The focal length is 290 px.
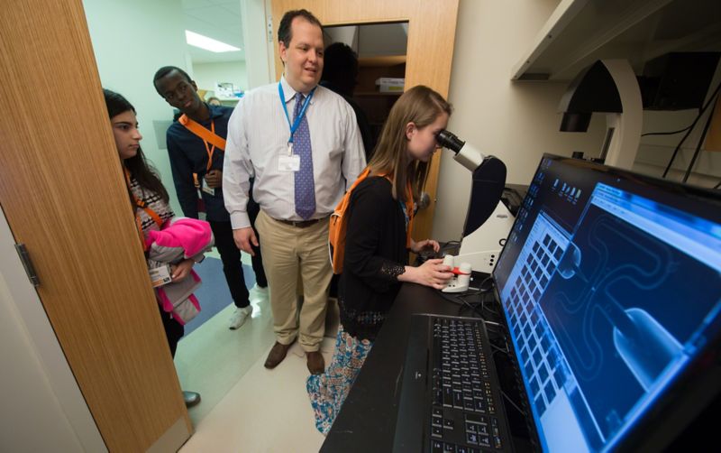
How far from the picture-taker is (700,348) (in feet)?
0.72

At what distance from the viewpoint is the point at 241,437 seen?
137cm

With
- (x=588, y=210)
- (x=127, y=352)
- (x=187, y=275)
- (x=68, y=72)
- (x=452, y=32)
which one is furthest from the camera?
(x=452, y=32)

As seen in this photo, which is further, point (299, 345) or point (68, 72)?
point (299, 345)

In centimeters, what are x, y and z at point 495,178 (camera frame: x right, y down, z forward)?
(50, -18, 109)

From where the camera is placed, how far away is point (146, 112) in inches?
98.6

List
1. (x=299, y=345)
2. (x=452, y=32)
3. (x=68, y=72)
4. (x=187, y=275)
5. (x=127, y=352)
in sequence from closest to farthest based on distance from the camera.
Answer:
(x=68, y=72) < (x=127, y=352) < (x=187, y=275) < (x=452, y=32) < (x=299, y=345)

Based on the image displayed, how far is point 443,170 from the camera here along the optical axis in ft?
6.57

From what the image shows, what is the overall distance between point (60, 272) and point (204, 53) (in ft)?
25.8

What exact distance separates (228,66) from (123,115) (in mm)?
8277

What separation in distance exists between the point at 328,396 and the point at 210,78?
30.6 feet

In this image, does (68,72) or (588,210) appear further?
(68,72)

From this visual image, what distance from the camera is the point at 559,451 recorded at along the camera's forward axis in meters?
0.37

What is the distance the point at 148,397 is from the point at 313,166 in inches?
45.8

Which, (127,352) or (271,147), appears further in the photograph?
(271,147)

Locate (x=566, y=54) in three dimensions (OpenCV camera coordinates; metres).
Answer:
(0.89, -0.74, 1.26)

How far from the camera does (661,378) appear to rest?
9.7 inches

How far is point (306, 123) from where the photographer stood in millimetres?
1453

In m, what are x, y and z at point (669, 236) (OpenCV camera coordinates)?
(0.31, 0.01, 0.29)

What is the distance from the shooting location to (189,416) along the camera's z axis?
142 centimetres

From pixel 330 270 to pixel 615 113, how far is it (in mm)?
1396

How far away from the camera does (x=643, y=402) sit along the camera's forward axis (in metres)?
0.26

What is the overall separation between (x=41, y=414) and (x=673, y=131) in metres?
2.12
